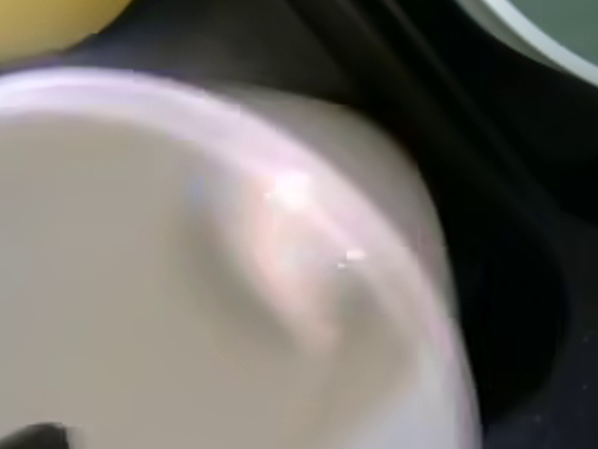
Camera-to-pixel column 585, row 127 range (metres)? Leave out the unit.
0.155
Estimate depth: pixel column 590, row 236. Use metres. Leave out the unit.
0.160
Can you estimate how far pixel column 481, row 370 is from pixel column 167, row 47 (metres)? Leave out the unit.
0.102
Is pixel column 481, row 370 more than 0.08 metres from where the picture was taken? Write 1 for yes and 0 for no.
1
